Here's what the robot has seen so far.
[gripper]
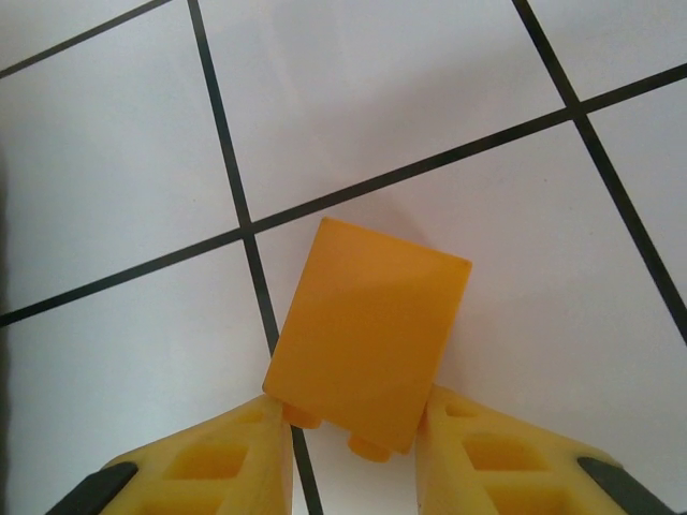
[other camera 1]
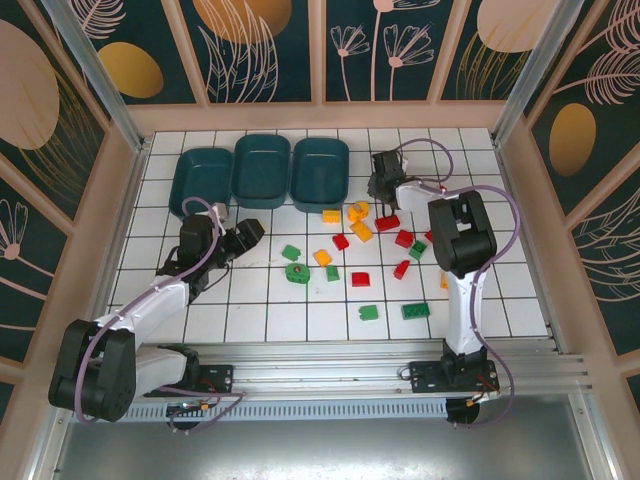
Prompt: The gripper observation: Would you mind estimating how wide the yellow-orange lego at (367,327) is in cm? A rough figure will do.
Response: 3 centimetres.

